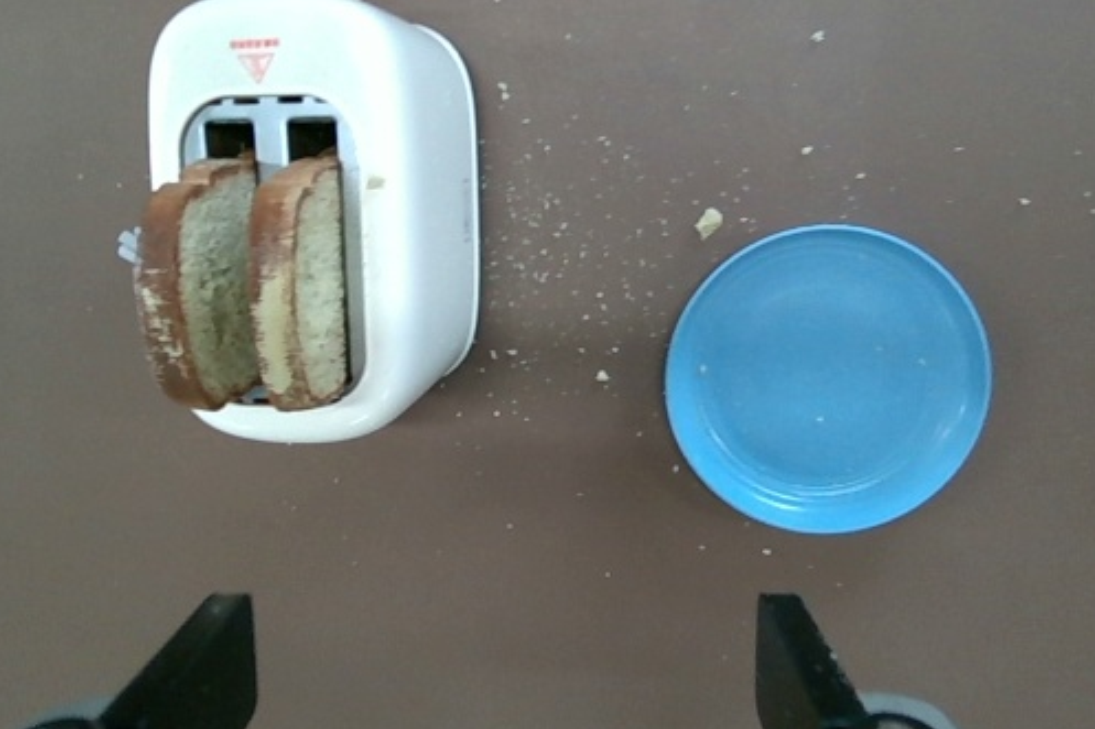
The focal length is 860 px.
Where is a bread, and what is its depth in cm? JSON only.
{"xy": [190, 274], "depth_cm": 35.3}
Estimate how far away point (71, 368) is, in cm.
60.9
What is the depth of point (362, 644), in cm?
61.9
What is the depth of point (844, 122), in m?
0.529
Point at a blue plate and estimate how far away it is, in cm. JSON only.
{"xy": [831, 355], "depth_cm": 54.5}
